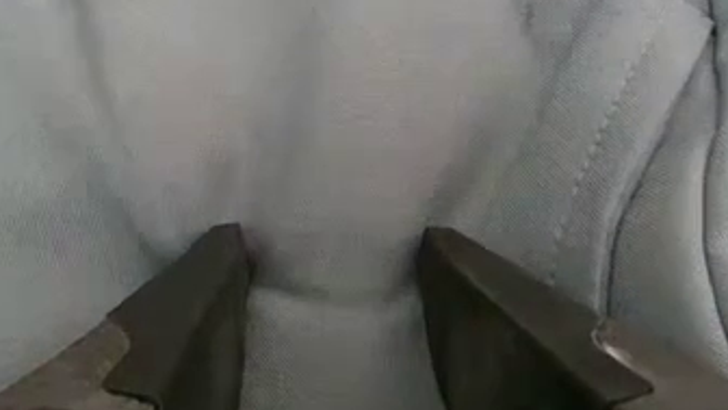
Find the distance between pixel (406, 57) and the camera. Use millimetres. The depth is 110 millimetres.
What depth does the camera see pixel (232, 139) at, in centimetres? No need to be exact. Estimated at 11 centimetres.
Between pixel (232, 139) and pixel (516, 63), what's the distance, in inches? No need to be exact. It's about 2 inches.
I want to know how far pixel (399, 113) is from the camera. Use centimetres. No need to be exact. Close to 11 centimetres.
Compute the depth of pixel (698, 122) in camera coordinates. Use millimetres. The depth is 118 millimetres.
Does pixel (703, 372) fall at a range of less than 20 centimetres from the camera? Yes.
